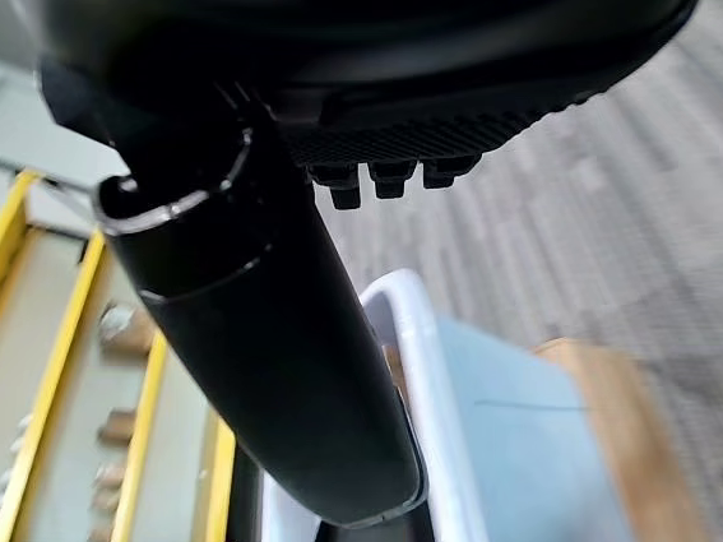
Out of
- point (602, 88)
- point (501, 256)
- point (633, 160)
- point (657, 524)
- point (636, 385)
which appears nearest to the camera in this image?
point (602, 88)

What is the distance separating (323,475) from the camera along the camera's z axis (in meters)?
0.078

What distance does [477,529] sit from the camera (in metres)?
0.274

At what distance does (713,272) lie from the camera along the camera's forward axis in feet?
1.929

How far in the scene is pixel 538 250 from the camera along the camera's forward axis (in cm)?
86.2

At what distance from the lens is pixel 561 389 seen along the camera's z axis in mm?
495

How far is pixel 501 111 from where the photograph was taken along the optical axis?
6.8 centimetres

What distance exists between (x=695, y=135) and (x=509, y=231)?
14.50 inches

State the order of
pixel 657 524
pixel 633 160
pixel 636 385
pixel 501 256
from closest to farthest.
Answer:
pixel 657 524 → pixel 636 385 → pixel 633 160 → pixel 501 256

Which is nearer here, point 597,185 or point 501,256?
point 597,185

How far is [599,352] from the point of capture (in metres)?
0.584

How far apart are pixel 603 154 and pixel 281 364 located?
36.20 inches

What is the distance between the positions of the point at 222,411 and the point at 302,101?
0.056m

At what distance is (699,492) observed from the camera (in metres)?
0.511

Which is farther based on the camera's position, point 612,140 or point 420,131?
point 612,140

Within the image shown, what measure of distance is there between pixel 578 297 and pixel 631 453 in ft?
1.068

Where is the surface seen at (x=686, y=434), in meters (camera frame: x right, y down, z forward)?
(0.466, 0.236, 0.548)

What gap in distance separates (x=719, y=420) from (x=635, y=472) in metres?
0.163

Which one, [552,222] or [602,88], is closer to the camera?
[602,88]

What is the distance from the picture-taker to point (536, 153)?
951mm

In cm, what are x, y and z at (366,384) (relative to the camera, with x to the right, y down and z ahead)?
(0.1, 2.3, 7.4)

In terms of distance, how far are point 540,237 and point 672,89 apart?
332 millimetres

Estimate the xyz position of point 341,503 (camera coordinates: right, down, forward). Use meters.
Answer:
(-0.005, 0.054, 0.084)
